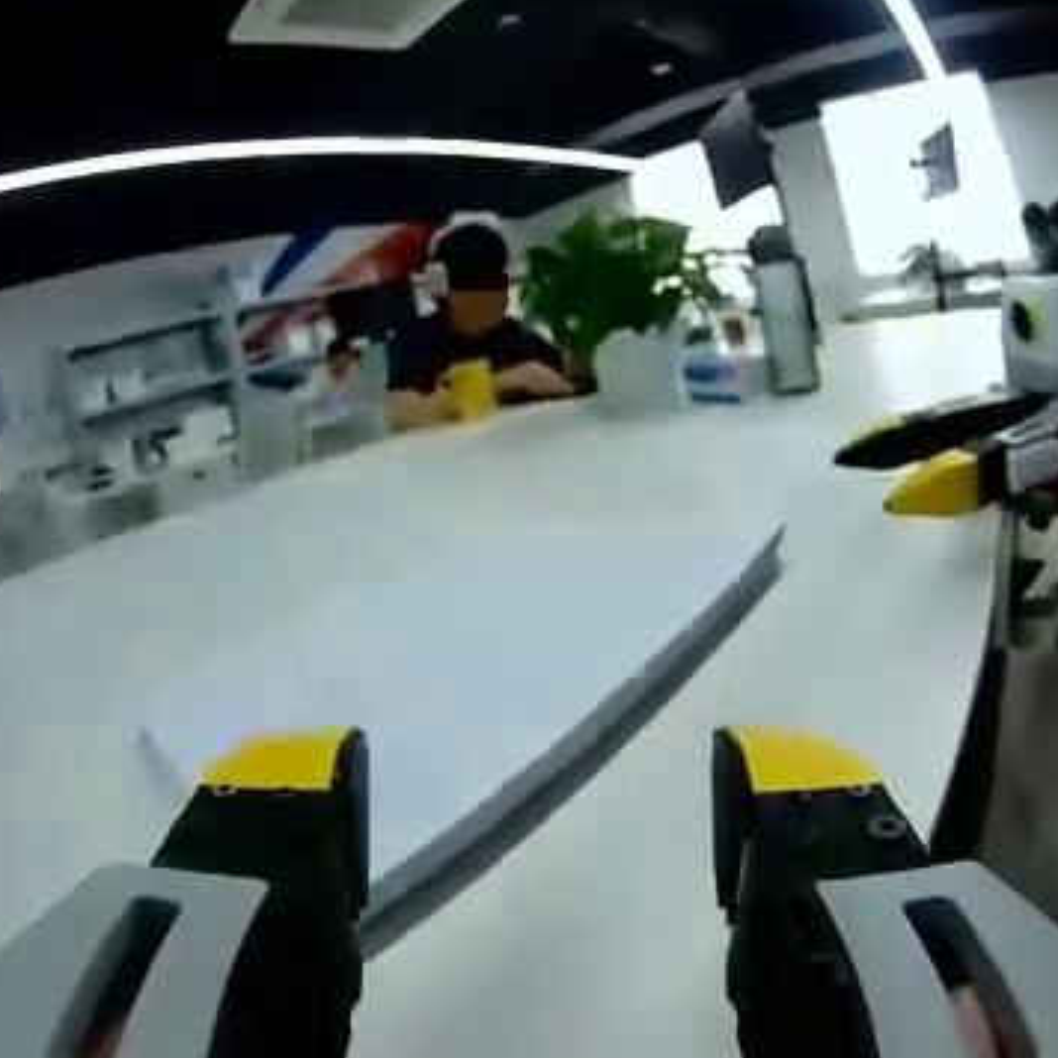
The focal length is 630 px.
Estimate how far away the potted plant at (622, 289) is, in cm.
94.9
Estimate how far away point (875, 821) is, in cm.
7.1
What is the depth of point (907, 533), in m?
0.309
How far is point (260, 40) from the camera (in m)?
2.058
